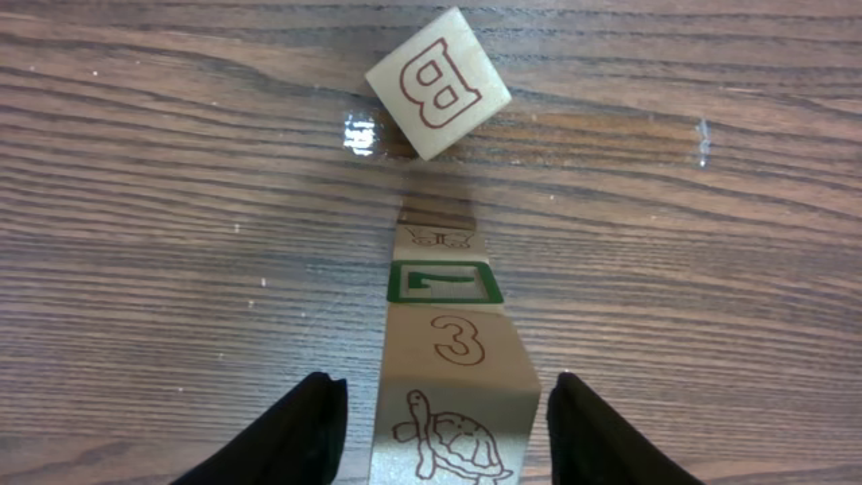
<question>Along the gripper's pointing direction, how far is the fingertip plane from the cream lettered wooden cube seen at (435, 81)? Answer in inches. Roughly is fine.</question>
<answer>2in from the fingertips.</answer>
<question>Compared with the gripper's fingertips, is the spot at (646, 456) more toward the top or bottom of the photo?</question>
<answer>The spot at (646, 456) is closer to the bottom edge than the gripper's fingertips.</answer>
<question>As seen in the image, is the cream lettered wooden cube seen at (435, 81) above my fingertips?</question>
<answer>Yes.</answer>
